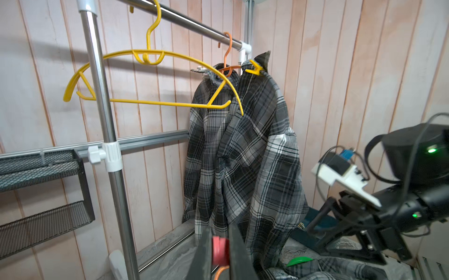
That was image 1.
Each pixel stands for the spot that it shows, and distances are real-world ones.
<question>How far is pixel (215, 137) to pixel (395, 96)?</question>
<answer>Roughly 594 mm</answer>
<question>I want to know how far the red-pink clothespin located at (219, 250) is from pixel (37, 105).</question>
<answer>Roughly 496 mm</answer>
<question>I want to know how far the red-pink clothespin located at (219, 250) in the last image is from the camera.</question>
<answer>Roughly 81 mm</answer>
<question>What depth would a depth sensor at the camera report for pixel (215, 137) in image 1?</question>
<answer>Roughly 452 mm</answer>
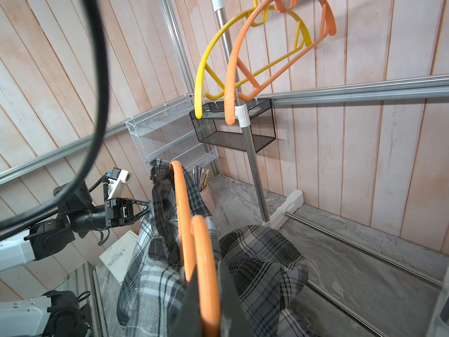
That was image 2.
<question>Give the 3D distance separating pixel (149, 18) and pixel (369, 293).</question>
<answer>Roughly 1119 mm</answer>
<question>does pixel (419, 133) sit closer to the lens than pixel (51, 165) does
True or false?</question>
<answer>True</answer>
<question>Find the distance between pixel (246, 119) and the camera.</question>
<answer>Roughly 478 mm</answer>
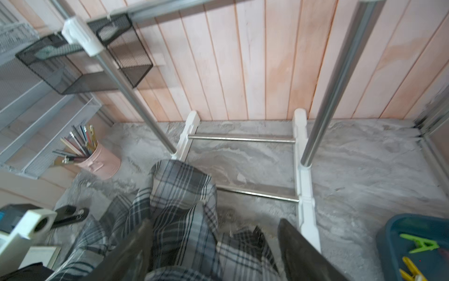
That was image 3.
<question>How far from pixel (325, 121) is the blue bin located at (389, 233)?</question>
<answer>Roughly 213 mm</answer>
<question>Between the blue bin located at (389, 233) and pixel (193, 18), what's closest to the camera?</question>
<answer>The blue bin located at (389, 233)</answer>
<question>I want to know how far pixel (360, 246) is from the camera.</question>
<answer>Roughly 310 mm</answer>
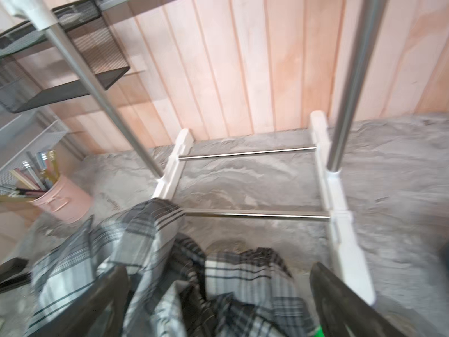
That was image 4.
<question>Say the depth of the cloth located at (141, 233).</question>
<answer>Roughly 213 mm</answer>
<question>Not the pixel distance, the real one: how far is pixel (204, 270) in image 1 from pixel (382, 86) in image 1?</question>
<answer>Roughly 748 mm</answer>
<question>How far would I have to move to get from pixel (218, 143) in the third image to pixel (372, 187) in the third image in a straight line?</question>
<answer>Roughly 413 mm</answer>
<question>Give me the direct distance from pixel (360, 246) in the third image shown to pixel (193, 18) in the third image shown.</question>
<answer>Roughly 602 mm</answer>
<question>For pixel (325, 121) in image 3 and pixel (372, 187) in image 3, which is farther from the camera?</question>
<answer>Pixel (372, 187) in image 3</answer>
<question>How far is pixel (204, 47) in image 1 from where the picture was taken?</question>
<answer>Roughly 634 mm</answer>
